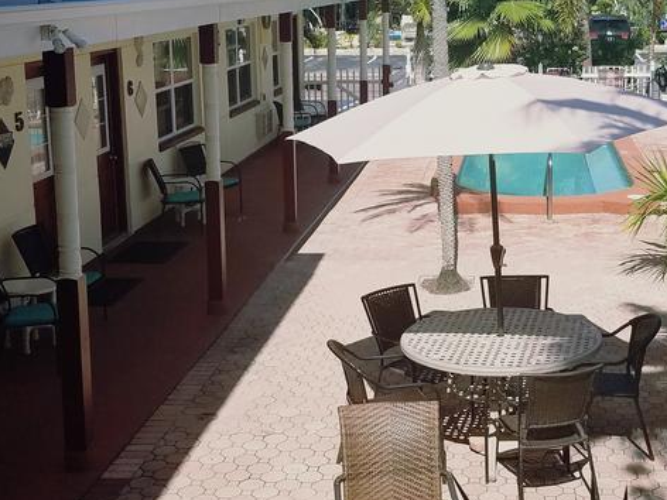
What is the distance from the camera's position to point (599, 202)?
13921mm

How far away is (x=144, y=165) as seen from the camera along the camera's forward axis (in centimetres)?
1258

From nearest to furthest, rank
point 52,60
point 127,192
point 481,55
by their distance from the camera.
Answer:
point 52,60 < point 127,192 < point 481,55

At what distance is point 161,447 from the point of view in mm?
7085

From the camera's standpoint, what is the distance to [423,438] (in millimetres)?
5363

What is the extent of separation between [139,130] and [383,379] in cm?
612

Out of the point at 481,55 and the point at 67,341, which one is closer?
the point at 67,341

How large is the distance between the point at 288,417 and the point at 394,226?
6118 millimetres

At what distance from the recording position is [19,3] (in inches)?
231

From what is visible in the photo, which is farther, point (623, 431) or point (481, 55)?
point (481, 55)

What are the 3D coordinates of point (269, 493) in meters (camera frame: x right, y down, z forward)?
(-0.36, 1.43, 6.40)

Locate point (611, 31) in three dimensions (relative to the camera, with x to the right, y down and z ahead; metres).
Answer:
(9.64, -7.56, 34.72)

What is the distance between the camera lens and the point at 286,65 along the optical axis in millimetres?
13900

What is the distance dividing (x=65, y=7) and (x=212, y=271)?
13.5 feet

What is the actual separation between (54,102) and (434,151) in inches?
88.2

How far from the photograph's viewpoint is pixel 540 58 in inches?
933

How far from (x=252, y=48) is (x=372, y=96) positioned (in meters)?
6.09

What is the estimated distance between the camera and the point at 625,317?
9277mm

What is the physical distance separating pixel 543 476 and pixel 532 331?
107cm

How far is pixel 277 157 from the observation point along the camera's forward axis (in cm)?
1799

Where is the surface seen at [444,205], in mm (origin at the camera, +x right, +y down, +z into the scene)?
(1074, -430, 9980)

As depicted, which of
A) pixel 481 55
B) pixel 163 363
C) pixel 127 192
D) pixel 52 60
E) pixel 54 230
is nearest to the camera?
pixel 52 60
